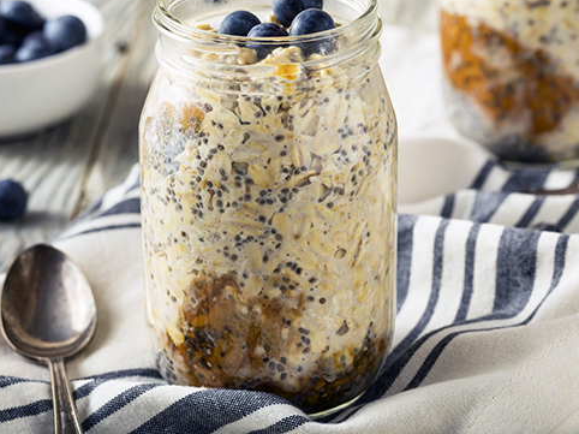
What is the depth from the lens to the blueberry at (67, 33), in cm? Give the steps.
Edge pixels: (43, 38), (85, 26)
Real size parallel to the image plane ≈ 2.1 cm
Size in pixels = √((85 - 43)² + (38 - 26)²) = 44 px
Focal length ≈ 1990 px
Distance = focal length × real size / size in pixels = 1990 × 2.1 / 44 = 95.0 cm
